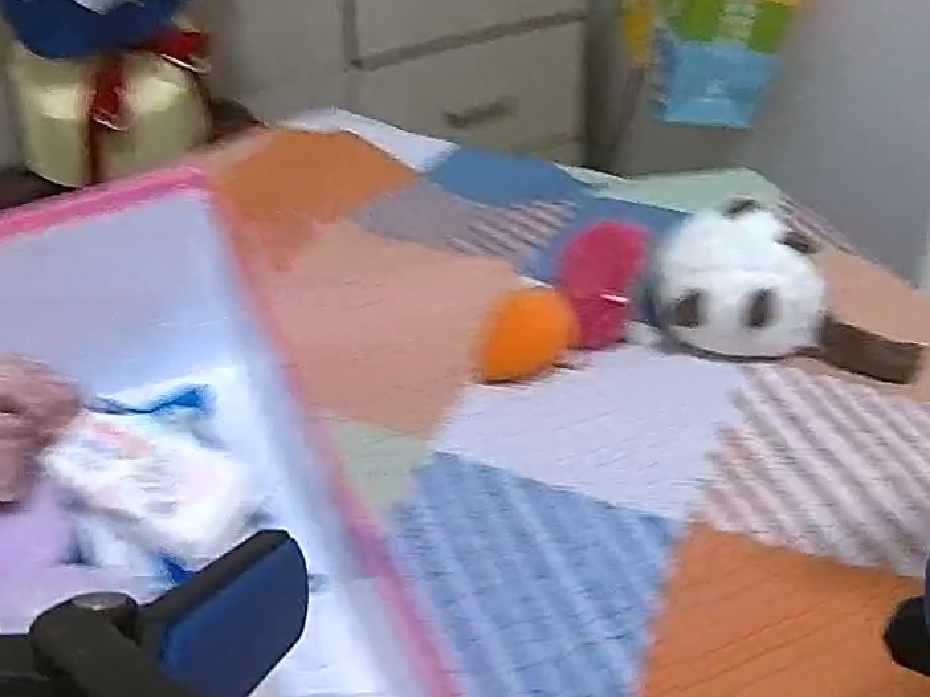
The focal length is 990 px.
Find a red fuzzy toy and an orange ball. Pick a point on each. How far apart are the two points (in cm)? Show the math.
Red fuzzy toy: at (603, 269), depth ≈ 48.2 cm
Orange ball: at (526, 335), depth ≈ 46.7 cm
Difference in the image plane ≈ 4.8 cm
Depth difference = 48.2 − 46.7 = 1.5 cm
Total distance = √(difference in the image plane² + depth difference²) = √(4.8² + 1.5²) = 5.0 cm
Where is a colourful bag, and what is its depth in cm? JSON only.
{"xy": [709, 11], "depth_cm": 90.8}
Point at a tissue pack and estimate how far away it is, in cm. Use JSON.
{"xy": [153, 475], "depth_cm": 34.2}
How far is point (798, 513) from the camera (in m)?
0.41
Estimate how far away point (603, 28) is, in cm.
134.8
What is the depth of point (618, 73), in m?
1.36
